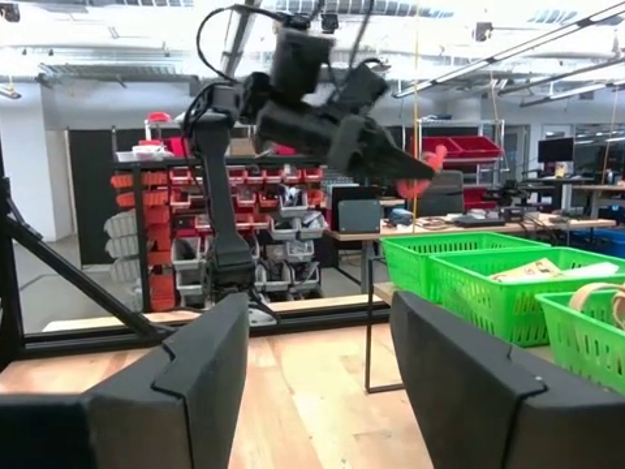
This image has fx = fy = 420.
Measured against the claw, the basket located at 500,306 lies right.
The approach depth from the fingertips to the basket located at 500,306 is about 18.4 centimetres.
